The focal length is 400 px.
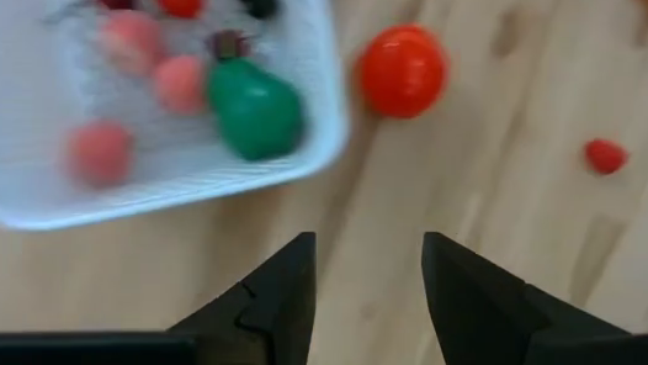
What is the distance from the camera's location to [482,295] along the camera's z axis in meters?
0.07

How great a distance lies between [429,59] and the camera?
0.23 metres

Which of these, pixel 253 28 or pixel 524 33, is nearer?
pixel 253 28

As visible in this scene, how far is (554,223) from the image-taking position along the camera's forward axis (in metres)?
0.29

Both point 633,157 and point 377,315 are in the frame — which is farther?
point 633,157

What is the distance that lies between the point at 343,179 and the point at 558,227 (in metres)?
0.17

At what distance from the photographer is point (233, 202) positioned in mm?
253

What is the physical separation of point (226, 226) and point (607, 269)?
292mm

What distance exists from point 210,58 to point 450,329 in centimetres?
20.9

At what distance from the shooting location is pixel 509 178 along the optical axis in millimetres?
282

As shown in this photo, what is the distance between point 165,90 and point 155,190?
58mm

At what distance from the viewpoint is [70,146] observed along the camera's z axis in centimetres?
22.0

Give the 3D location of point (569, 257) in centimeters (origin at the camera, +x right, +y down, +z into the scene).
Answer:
(18.8, 5.7, 29.6)

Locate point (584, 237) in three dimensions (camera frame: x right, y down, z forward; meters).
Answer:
(0.200, 0.042, 0.296)

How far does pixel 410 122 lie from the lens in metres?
0.27

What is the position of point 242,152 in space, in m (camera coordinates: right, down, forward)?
(-0.045, -0.017, 0.222)

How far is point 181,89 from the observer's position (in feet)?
0.72

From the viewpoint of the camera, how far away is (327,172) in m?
0.26

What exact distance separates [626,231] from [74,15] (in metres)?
0.41

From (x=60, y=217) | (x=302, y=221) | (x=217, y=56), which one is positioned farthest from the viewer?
(x=302, y=221)

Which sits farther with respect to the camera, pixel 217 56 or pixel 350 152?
pixel 350 152

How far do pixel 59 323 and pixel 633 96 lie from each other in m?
0.43

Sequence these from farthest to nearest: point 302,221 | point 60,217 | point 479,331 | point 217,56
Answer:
point 302,221, point 217,56, point 60,217, point 479,331
